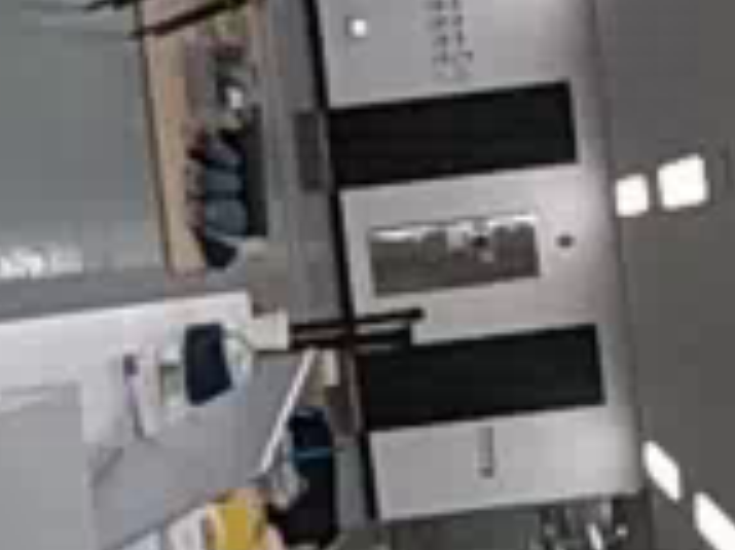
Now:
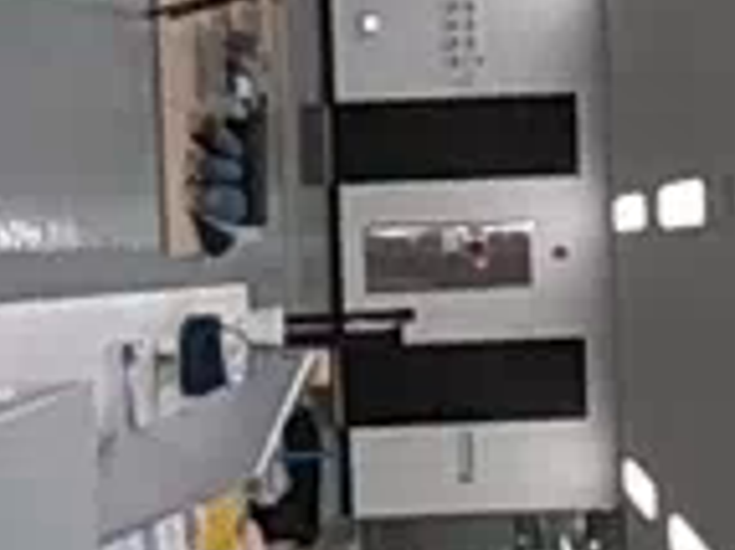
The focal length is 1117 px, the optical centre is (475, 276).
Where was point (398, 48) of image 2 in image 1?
[387, 50]
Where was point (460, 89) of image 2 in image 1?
[452, 86]
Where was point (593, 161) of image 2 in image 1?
[592, 148]
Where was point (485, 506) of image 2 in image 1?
[510, 499]
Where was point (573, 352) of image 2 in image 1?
[586, 339]
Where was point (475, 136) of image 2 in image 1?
[471, 131]
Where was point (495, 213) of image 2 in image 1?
[498, 206]
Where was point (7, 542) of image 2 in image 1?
[5, 546]
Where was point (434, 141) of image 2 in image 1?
[431, 139]
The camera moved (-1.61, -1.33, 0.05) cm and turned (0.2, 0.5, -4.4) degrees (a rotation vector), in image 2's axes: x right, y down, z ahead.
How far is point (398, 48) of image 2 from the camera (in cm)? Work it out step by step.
Same point in image 1: (387, 50)
Lens distortion: small
Without the rotation = (387, 50) rotated by (-0.2, -0.5, 4.4) degrees = (395, 47)
Disparity in x = 395 - 398 = -3 px, too small to triangulate
Estimated depth ~ 721.0 cm
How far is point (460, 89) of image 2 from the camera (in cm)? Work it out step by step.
Same point in image 1: (452, 86)
Lens distortion: small
Without the rotation = (452, 86) rotated by (-0.2, -0.5, 4.4) degrees = (457, 88)
Disparity in x = 457 - 460 = -3 px, too small to triangulate
Estimated depth ~ 727.5 cm
